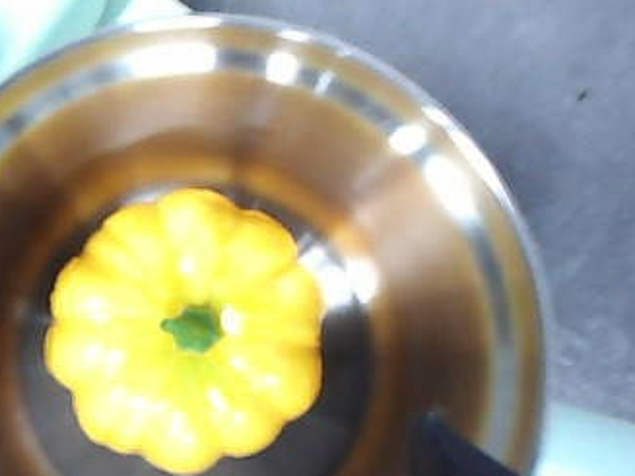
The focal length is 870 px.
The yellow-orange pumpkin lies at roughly 23.0 cm from the camera.
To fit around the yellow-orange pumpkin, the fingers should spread 7.1 cm.
